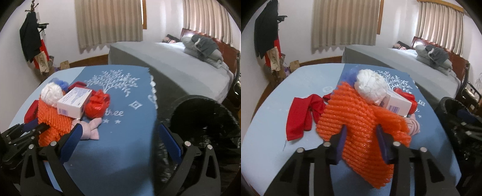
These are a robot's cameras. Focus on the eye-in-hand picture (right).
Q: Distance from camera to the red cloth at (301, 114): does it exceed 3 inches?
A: Yes.
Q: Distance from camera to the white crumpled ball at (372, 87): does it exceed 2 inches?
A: Yes.
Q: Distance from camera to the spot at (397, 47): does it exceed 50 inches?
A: Yes.
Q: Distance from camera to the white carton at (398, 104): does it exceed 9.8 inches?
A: No.
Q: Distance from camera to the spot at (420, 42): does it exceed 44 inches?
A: Yes.
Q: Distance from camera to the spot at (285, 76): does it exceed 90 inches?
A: No.
